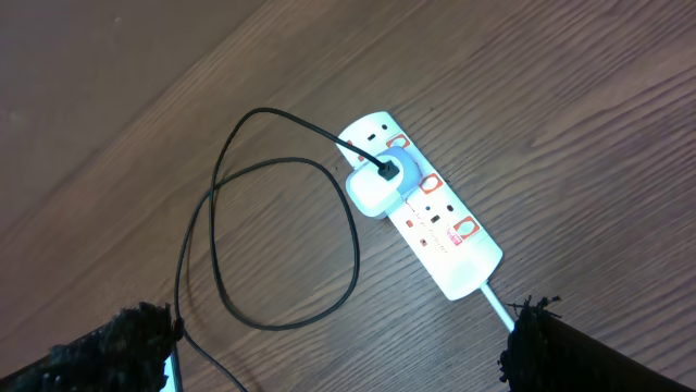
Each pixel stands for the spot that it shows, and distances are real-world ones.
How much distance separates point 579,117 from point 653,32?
100 mm

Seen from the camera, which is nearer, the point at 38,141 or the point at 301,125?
the point at 301,125

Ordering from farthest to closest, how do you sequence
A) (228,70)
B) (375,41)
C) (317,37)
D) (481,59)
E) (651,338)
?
(228,70), (317,37), (375,41), (481,59), (651,338)

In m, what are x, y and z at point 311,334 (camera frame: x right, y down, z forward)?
(-0.036, 0.152, 0.382)

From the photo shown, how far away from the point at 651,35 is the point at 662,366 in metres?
0.290

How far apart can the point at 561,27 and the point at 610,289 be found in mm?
255

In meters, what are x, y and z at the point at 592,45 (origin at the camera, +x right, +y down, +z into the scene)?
(0.241, -0.145, 0.341)

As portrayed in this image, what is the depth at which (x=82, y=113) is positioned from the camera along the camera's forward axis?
0.494 metres

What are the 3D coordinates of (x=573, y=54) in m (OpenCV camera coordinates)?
(0.226, -0.137, 0.345)

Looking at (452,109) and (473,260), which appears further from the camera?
(452,109)

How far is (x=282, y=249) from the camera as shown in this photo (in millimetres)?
413

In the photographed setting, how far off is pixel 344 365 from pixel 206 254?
219 millimetres

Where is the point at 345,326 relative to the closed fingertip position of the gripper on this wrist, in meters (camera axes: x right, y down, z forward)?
(0.001, 0.104, 0.276)

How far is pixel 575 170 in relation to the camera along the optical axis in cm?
32.6

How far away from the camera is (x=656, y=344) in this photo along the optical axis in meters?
0.283

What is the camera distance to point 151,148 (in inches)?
20.29

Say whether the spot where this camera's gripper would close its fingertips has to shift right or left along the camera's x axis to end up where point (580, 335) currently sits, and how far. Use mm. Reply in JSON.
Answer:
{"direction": "right", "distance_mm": 50}

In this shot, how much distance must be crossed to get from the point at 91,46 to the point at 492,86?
475mm

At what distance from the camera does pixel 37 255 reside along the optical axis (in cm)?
55.5

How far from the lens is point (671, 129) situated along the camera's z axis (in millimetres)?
306

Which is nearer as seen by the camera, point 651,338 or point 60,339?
point 651,338

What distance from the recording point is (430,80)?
1.283 ft

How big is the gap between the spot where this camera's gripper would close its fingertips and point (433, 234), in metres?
0.254

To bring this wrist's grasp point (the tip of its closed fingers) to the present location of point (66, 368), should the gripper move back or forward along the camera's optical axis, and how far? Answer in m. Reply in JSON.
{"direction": "back", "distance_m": 0.035}

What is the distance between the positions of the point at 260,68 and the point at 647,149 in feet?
1.432

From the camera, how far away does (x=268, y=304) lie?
1.329 feet

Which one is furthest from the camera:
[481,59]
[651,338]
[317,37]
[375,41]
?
[317,37]
